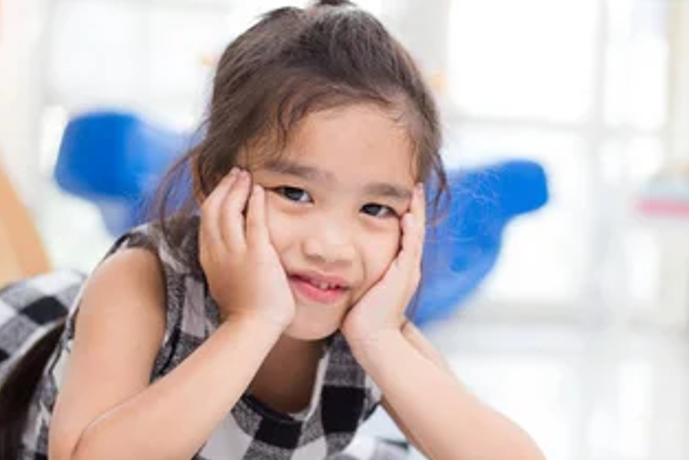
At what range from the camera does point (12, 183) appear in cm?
227

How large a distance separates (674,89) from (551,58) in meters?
0.36

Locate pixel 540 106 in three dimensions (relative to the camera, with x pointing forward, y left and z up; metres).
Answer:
(4.26, -0.55, 0.35)

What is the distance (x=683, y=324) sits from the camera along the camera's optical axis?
13.7 ft

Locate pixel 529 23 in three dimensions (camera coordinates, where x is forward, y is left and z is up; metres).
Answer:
(4.26, -0.52, 0.59)

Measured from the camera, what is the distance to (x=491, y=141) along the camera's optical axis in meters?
4.21

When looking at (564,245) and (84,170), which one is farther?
(564,245)

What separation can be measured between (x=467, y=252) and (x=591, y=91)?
2053 mm

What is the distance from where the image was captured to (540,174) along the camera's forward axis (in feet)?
7.55

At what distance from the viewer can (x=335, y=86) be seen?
3.48 ft

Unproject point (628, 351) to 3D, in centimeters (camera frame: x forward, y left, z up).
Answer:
(336, -64, -27)

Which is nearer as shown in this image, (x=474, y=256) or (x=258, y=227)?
(x=258, y=227)

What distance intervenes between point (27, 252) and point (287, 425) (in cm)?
116

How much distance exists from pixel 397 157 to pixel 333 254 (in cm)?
8

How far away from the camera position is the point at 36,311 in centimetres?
152

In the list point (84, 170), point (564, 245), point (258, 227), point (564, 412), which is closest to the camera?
point (258, 227)

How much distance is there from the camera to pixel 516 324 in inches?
165

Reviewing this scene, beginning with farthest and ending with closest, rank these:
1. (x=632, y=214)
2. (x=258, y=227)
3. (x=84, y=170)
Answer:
(x=632, y=214)
(x=84, y=170)
(x=258, y=227)

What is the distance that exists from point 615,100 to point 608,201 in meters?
0.57

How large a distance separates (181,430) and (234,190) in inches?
6.7

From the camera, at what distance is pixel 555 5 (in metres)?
4.28

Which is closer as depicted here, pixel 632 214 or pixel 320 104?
pixel 320 104

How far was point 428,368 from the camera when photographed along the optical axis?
1.08 meters
